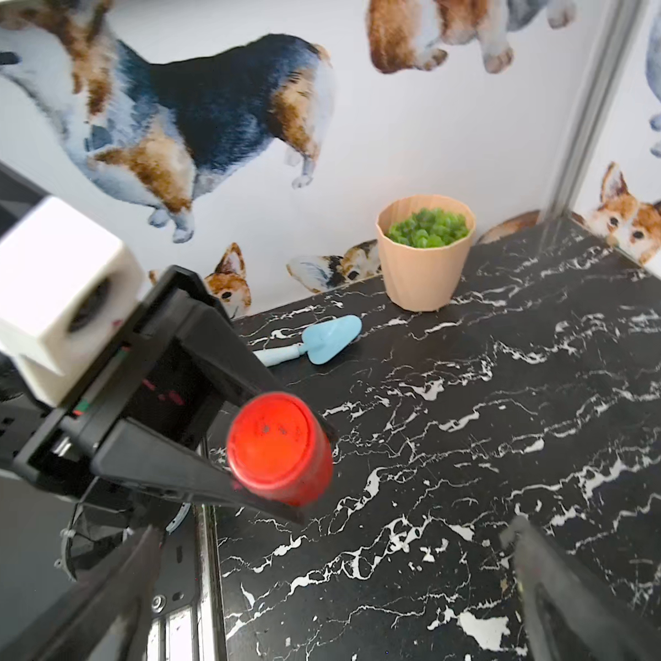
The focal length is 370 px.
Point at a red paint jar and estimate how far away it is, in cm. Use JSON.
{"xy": [277, 442], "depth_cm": 12.6}
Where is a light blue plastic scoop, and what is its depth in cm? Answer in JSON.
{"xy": [325, 338], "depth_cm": 53.6}
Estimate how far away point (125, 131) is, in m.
0.446
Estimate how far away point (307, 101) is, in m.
0.483
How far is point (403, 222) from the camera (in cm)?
51.6
